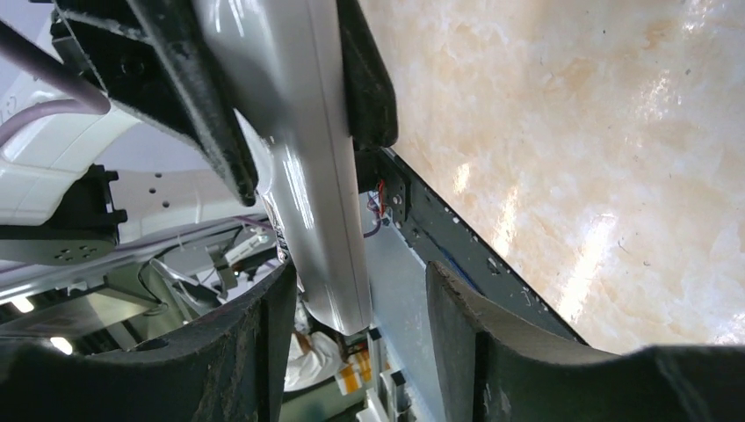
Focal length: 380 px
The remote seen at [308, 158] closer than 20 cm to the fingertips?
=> Yep.
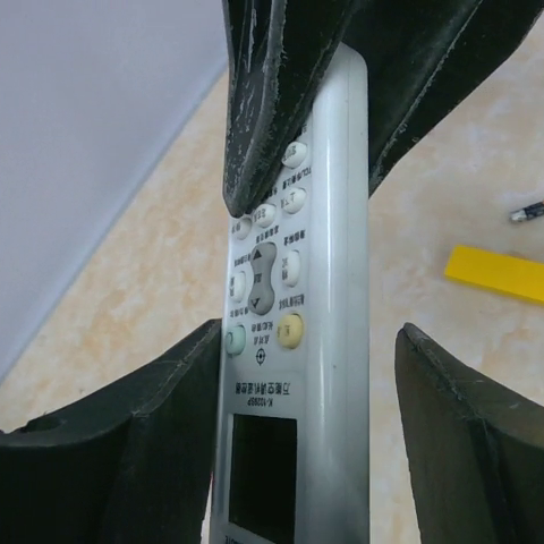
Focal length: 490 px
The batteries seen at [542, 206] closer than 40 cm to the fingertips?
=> Yep.
